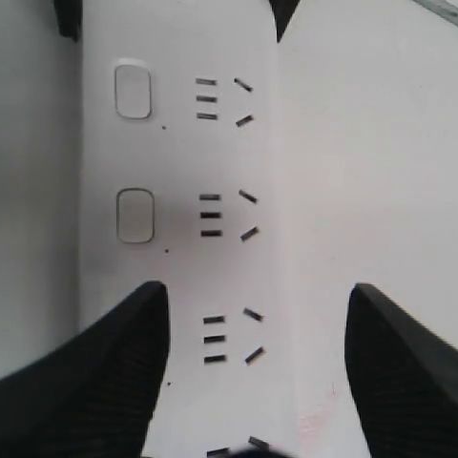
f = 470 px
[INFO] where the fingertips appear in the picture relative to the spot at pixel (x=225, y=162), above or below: Below.
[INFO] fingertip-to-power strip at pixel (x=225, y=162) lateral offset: 1.0 cm left.
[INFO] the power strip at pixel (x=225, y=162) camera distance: 16.4 cm.
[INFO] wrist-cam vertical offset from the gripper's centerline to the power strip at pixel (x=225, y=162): 3.2 cm up.
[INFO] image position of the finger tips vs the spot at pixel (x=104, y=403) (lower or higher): Higher.
